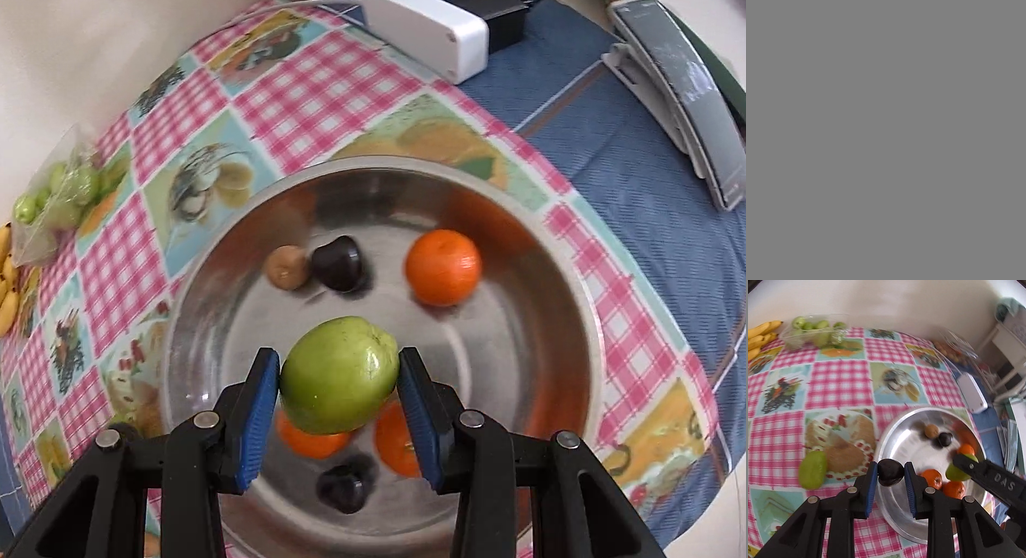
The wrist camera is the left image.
The guava at (339, 374) measures 4 cm across.
The distance from the camera to the guava at (339, 374) comes out to 10 cm.
The photo places the bowl at (577, 289) at a depth of 12 cm.
